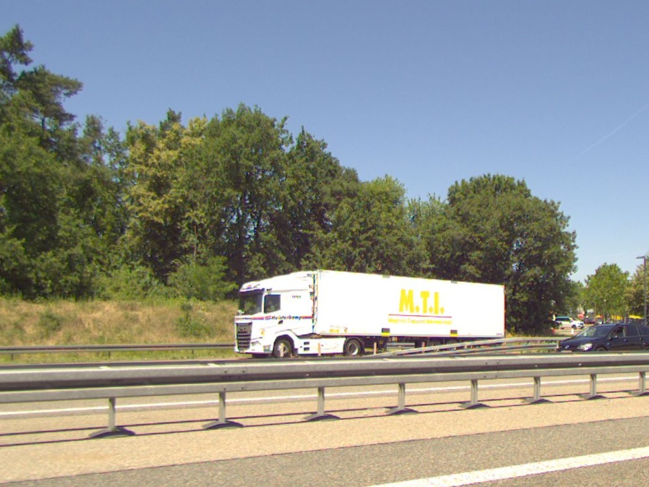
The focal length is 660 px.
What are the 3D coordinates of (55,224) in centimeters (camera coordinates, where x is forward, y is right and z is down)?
(4426, -1741, -113)

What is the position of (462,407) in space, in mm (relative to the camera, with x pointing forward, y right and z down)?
(9151, 1966, 2241)

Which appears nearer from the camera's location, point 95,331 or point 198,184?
point 95,331

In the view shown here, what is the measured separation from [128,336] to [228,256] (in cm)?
1573

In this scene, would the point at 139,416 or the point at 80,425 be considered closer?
the point at 80,425

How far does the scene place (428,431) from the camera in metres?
7.21

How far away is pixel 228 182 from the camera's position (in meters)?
47.1

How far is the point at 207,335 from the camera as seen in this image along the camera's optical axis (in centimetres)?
3686

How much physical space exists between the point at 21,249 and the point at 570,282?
48770mm

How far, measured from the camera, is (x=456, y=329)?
1463 inches

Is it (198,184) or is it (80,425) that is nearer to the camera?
(80,425)

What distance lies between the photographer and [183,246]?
55.3 m

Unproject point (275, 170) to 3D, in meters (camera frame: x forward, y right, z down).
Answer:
(54.06, -3.87, -5.54)

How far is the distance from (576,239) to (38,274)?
46.5 metres

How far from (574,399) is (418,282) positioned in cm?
2582

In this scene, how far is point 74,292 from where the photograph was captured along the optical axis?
45372 millimetres

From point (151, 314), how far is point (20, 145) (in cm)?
1415

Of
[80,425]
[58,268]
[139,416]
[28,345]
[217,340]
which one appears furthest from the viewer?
[58,268]

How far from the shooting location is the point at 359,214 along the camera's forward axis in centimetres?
4778

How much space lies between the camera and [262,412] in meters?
8.53

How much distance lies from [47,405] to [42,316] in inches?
1062

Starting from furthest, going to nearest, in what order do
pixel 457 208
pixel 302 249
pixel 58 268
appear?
pixel 457 208, pixel 302 249, pixel 58 268

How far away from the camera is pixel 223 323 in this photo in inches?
1540
